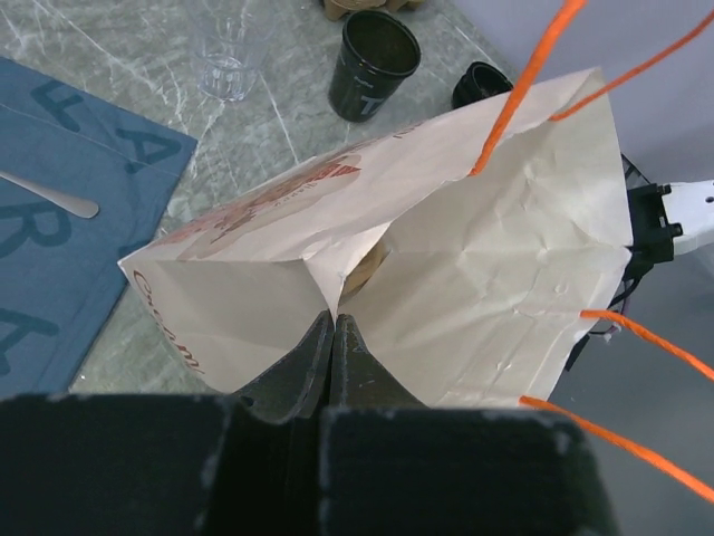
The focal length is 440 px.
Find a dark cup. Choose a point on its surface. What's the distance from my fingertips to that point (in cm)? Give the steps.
Where the fingertips would meet: at (338, 322), depth: about 14.9 cm
Dark cup: at (380, 53), depth: about 50.0 cm
Ahead = object depth - fingertip depth = 50.0 - 14.9 = 35.1 cm
Right of the fingertips: about 3.5 cm
Down from the fingertips: about -26.8 cm
Distance = sqrt(ahead^2 + right^2 + down^2) = sqrt(35.1^2 + 3.5^2 + (-26.8)^2) = 44.3 cm
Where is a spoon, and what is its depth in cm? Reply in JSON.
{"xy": [80, 207], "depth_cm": 38.1}
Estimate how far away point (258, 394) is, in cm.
8.0
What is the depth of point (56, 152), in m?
0.39
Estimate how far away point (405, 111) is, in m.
0.57
